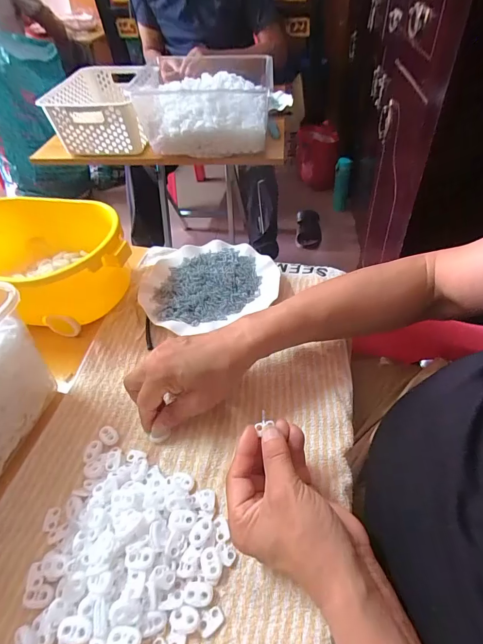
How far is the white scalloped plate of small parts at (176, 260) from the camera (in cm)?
50.4
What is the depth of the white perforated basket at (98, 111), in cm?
87.7
